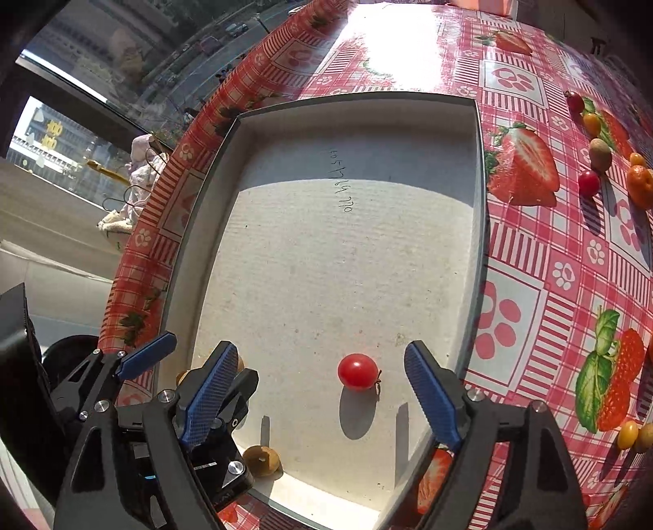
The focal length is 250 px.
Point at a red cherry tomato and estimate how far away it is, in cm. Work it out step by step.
Position in the image: (358, 371)
Endpoints: (340, 381), (376, 363)
Span in pixels = √((376 - 340)² + (381 - 363)²) = 40 px
Real span ≈ 2.2 cm
Depth = focal length × real span / span in pixels = 250 × 2.2 / 40 = 13.8 cm
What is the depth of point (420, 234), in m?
0.14
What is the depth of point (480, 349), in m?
0.12
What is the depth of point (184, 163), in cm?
20.4
